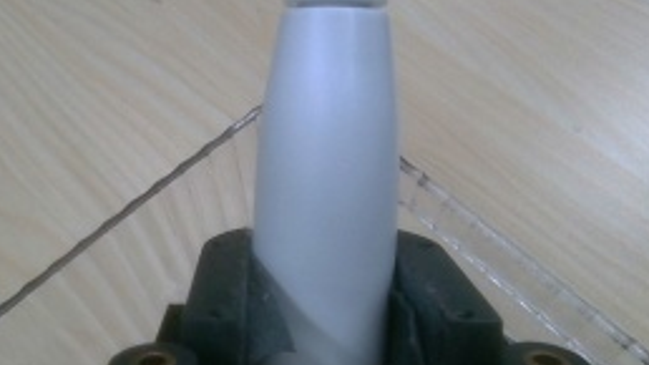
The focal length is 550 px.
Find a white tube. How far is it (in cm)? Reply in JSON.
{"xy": [323, 242], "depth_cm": 8.3}
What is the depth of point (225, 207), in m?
0.238
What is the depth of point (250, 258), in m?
0.091
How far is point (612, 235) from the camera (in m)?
0.226
